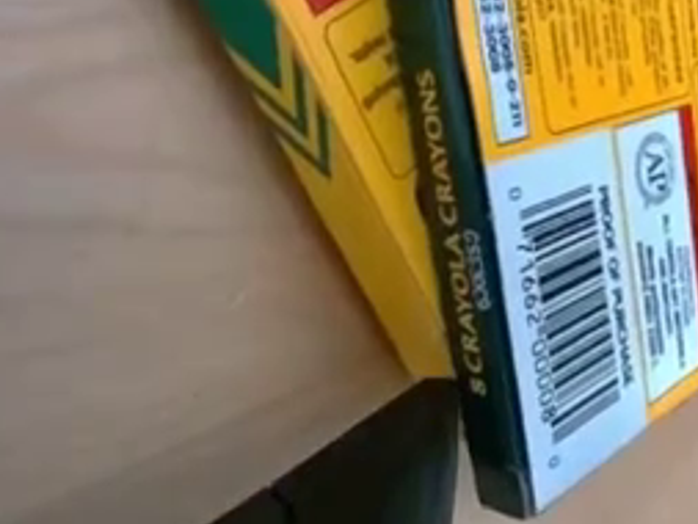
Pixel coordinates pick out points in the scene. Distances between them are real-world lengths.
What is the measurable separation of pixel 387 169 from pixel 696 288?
0.167 ft

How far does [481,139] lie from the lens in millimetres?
91

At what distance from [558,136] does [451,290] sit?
2.1 cm

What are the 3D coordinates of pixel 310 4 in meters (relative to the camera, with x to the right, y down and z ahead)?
(-0.003, -0.024, 0.086)

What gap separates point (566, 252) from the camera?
100mm

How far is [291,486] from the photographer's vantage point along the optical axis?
0.077m

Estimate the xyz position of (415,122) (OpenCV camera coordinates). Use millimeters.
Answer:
(7, -14, 93)

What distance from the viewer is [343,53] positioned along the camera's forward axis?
89mm

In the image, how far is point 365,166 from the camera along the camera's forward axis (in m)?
0.091

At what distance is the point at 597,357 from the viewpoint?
0.105 metres

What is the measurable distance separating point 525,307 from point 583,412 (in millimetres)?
17

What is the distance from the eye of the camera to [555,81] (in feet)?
0.318

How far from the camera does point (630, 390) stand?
10.9 cm

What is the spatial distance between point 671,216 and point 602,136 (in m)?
0.018

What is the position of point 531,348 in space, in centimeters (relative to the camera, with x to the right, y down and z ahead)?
(2.1, 1.0, 9.8)

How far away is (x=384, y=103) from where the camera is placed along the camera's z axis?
0.092 metres

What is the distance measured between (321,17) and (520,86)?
0.022 m
